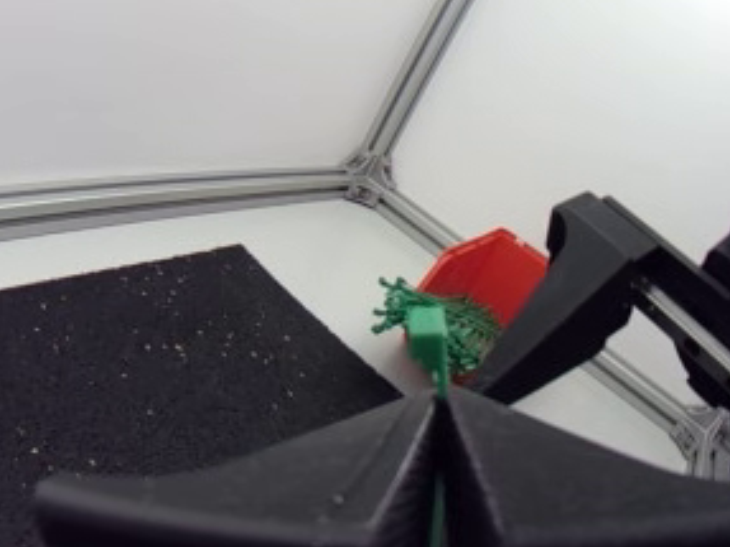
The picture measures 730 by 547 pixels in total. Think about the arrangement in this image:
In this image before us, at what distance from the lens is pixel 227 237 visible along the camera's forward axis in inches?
26.85

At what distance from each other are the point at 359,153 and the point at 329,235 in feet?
0.706

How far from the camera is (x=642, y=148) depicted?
2.438 feet

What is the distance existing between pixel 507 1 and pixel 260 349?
0.653 meters

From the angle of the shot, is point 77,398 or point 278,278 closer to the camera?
point 77,398

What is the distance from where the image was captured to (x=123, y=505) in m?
0.044

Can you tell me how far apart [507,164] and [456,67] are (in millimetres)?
181

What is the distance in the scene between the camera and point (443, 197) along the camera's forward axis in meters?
0.935

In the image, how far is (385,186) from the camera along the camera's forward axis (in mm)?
955

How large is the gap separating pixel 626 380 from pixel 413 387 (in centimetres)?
38.5

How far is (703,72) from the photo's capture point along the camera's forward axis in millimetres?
671

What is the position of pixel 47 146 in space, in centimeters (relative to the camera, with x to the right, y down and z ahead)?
(-32.9, -12.3, 51.7)

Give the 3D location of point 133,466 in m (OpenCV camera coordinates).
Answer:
(-0.161, 0.132, 0.360)

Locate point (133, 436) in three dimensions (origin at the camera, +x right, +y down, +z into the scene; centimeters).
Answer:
(-16.8, 11.7, 38.0)

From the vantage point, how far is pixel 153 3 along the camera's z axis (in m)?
0.507

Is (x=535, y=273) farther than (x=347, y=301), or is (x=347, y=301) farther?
(x=535, y=273)

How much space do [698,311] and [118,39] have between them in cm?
55.1

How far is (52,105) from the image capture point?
0.493 meters

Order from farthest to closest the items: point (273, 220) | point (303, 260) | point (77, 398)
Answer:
point (273, 220)
point (303, 260)
point (77, 398)

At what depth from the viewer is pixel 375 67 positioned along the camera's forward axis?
2.803ft

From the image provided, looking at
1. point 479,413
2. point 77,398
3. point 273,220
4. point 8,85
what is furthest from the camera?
point 273,220

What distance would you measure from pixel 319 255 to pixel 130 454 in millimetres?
426
